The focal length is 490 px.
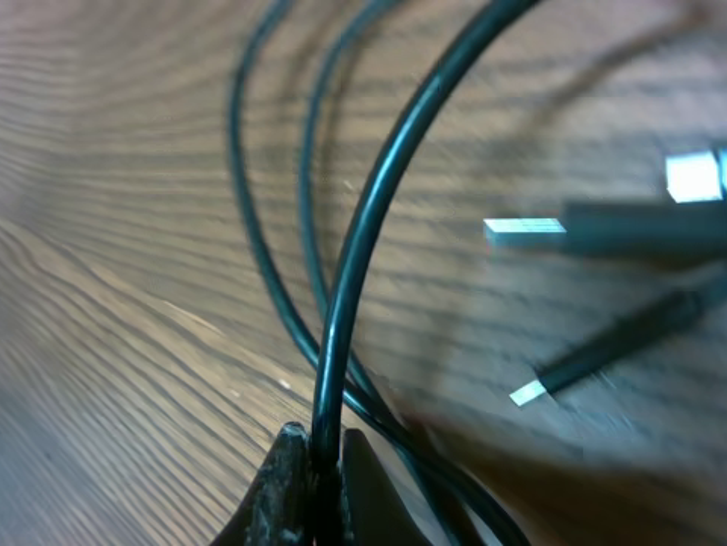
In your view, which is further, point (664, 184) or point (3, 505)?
point (3, 505)

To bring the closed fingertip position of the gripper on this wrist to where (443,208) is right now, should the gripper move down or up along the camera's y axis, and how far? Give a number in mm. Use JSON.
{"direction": "up", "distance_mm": 50}

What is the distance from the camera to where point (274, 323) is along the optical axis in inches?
5.71

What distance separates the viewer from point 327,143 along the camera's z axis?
0.146 meters

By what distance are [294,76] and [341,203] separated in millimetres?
50

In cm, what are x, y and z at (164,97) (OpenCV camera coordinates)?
(-8.0, -7.0, 19.2)

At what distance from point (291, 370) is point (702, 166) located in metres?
0.107

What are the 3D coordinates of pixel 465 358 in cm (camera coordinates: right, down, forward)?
(2.3, 2.0, 11.5)

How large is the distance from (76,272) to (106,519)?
10.0cm

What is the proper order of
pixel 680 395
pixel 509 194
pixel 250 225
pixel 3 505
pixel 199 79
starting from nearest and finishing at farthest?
pixel 680 395
pixel 509 194
pixel 250 225
pixel 199 79
pixel 3 505

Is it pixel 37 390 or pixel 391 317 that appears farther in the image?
pixel 37 390

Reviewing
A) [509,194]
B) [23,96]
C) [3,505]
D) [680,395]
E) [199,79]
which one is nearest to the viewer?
[680,395]

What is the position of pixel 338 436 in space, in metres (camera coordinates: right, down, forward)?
(-0.004, 0.028, 0.085)

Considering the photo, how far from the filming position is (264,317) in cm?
14.8

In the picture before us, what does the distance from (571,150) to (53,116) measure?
0.807 ft

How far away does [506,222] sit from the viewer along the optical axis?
116mm

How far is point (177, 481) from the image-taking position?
0.155 metres

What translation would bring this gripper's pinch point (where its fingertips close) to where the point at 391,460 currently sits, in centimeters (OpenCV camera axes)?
(1.2, 1.1, 2.5)

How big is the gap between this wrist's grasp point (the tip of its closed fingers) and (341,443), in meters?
0.011

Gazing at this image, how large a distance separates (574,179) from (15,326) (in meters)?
0.246

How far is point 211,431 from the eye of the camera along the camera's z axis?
5.96 inches

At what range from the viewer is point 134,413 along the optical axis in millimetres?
171

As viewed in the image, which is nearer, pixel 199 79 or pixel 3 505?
pixel 199 79

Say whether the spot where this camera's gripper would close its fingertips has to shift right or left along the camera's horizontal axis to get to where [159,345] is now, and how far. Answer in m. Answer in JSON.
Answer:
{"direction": "left", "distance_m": 0.067}

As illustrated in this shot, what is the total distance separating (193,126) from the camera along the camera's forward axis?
0.588ft

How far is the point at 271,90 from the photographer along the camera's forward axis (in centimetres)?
16.1

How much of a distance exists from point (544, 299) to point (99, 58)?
0.227 metres
